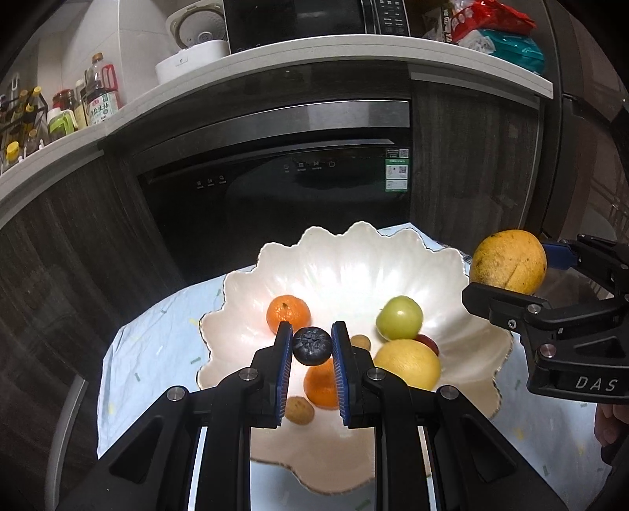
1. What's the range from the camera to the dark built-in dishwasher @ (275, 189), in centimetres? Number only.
44.9
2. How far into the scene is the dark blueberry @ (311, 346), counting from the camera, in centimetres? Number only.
11.4
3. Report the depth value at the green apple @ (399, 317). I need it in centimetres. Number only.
20.9
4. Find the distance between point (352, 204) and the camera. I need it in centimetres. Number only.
45.9
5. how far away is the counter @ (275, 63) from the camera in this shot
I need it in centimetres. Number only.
26.9
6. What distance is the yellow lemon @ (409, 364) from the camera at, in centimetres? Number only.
16.6
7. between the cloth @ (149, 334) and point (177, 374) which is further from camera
cloth @ (149, 334)
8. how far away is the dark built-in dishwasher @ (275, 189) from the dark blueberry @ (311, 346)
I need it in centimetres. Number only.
39.1
